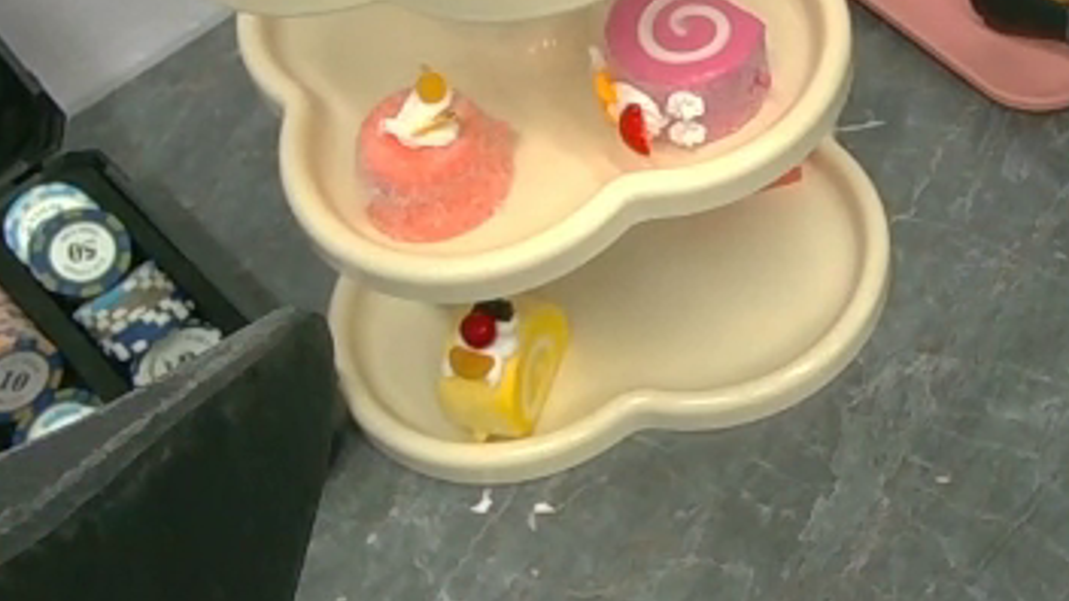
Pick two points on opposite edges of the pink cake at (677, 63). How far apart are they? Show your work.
Real size ≈ 5.0 cm
Edge pixels: (636, 92), (752, 13)
Apparent size = √((752 − 636)² + (92 − 13)²) = 140 px
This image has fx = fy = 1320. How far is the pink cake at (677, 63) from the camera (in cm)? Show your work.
Distance = focal length × real size ÷ apparent size = 1320 × 5.0 ÷ 140 = 47.1 cm
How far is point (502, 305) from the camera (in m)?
0.518
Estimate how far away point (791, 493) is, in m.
0.516
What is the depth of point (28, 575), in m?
0.083
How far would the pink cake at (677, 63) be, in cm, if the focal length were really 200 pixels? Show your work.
Distance = focal length × real size ÷ apparent size = 200 × 5.0 ÷ 140 = 7.1 cm
